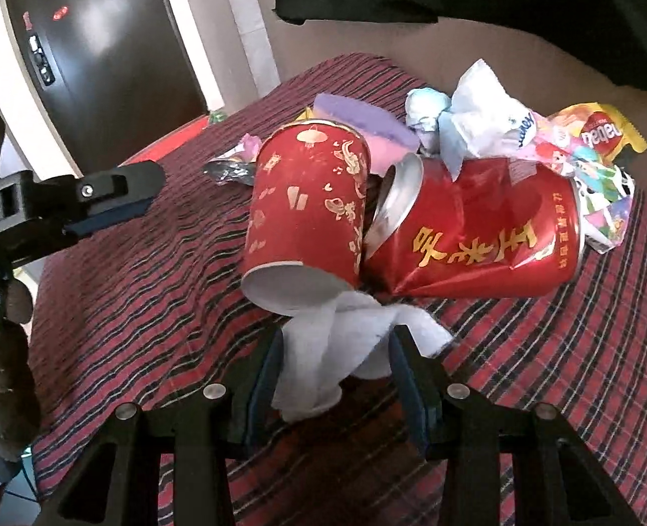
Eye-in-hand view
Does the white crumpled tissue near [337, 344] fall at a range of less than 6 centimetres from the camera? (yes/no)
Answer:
No.
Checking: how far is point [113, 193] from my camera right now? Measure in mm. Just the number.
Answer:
102
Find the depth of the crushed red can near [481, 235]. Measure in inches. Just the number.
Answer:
4.2
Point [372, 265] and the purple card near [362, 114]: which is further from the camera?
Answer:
purple card near [362, 114]
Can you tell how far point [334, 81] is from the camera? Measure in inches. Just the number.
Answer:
12.6
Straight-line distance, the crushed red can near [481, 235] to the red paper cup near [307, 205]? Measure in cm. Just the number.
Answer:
6.9
